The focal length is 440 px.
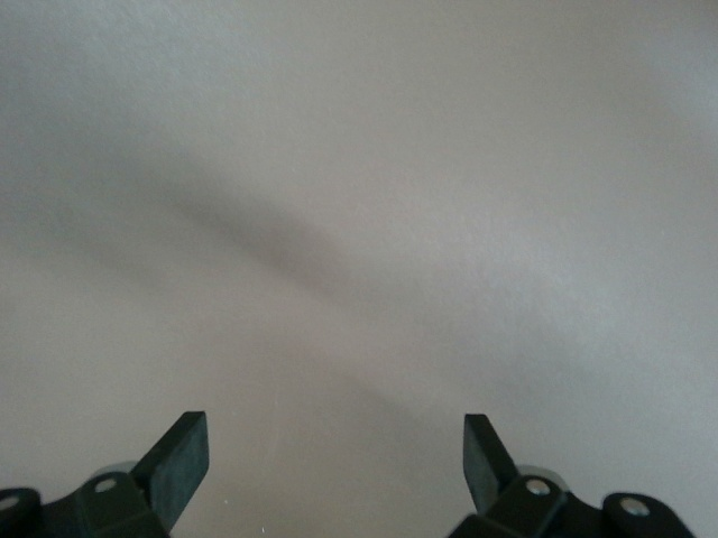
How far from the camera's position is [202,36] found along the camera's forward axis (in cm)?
24.1

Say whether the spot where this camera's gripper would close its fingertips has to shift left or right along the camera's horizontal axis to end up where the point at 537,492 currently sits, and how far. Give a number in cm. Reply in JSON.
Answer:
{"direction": "right", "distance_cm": 5.2}

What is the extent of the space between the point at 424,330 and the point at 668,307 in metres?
0.17

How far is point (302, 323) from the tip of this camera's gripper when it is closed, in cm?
12.5

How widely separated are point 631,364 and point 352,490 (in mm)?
218

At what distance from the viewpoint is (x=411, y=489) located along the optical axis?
1.038 ft

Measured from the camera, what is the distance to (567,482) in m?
0.33

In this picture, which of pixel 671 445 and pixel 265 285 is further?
pixel 671 445

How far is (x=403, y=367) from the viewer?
29.4 cm

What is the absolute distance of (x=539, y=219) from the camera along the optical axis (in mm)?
279

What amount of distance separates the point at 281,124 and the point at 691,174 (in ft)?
0.86

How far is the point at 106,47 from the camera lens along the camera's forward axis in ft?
0.78

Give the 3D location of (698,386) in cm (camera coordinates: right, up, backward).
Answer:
(24.5, -8.2, -31.4)

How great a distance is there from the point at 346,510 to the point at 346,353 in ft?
0.41

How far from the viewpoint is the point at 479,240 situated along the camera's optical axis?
0.28 meters

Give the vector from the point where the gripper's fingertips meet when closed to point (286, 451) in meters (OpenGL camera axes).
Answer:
(-0.043, -0.061, -0.137)

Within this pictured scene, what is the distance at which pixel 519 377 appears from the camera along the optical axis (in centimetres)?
30.3

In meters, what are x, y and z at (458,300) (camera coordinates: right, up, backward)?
(0.063, -0.018, -0.287)

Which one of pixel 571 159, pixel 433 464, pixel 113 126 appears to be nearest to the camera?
pixel 113 126

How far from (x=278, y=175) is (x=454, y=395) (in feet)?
0.62

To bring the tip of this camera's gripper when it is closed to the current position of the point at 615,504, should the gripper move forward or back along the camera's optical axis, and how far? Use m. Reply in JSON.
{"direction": "back", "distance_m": 0.067}

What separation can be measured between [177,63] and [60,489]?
290 mm

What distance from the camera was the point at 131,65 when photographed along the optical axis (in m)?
0.24

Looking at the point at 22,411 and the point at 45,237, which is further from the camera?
the point at 22,411

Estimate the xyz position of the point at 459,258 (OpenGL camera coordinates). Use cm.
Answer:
(6.2, 1.0, -28.1)

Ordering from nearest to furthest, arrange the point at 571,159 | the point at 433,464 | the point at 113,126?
1. the point at 113,126
2. the point at 571,159
3. the point at 433,464

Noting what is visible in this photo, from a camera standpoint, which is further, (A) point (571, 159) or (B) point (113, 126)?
(A) point (571, 159)
